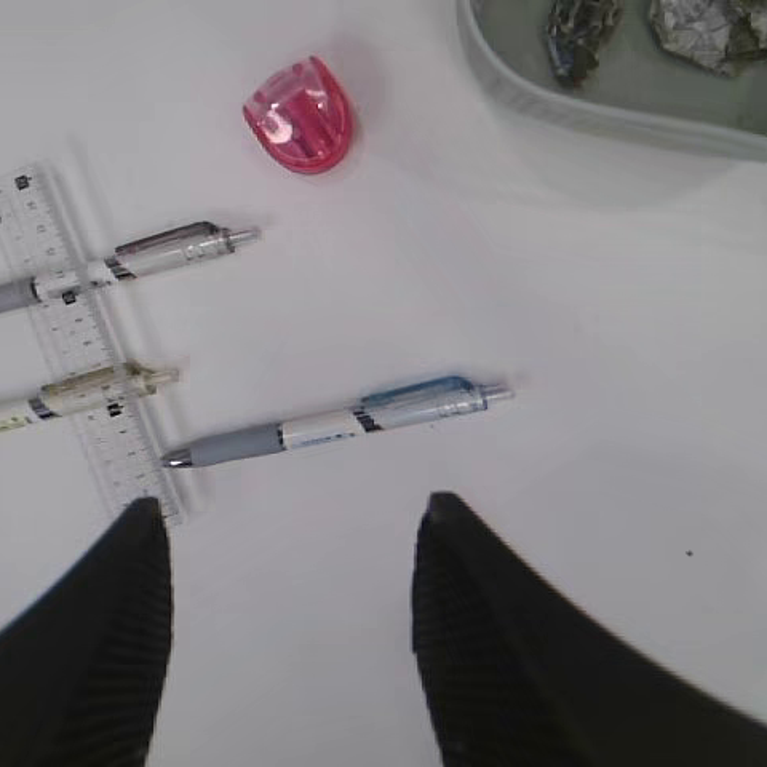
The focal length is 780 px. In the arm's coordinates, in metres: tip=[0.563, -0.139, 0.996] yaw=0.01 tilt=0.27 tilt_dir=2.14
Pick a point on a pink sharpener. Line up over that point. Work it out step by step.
Pink sharpener: at (298, 112)
Where the gripper would land: (350, 314)
Error right in the picture ≈ -0.022 m
Error up in the picture ≈ 0.080 m
Picture right, in the arm's axes = (cos(yaw), sin(yaw)) = (cos(0.01), sin(0.01)) = (1.000, 0.010)
Picture up, in the arm's axes = (-sin(yaw), cos(yaw)) = (-0.010, 1.000)
Move = error right × picture right + error up × picture up = -0.022 × (1.000, 0.010) + 0.080 × (-0.010, 1.000) = (-0.023, 0.080) m
Goal = tip + move = (0.563, -0.139) + (-0.023, 0.080) = (0.540, -0.059) m
Distance to move = √((-0.023)² + 0.080²) = 0.083 m
Lined up already (within 0.02 m)? 0.083 ≥ 0.02, so no
